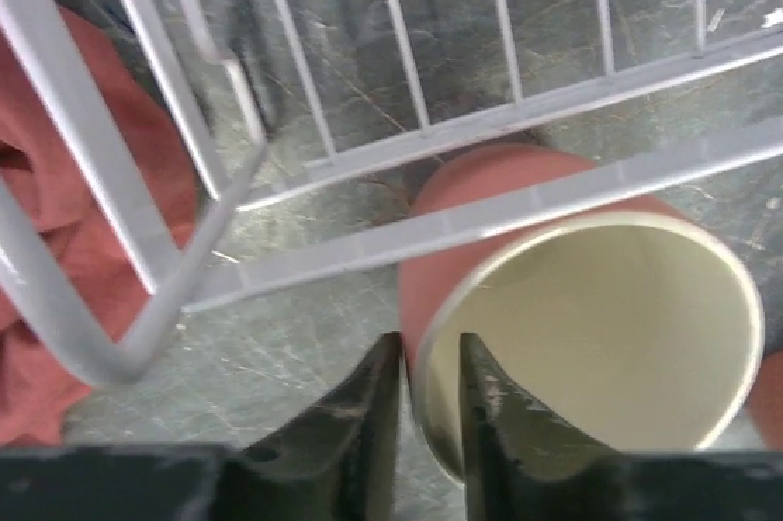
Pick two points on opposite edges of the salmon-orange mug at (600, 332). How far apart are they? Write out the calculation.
Physical span ≈ 7.9 cm
Edges: (406, 362), (760, 309)
Apparent span = √((760 − 406)² + (362 − 309)²) = 358 px
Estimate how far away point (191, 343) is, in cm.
21.8
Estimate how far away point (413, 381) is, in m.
0.117
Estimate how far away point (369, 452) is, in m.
0.075
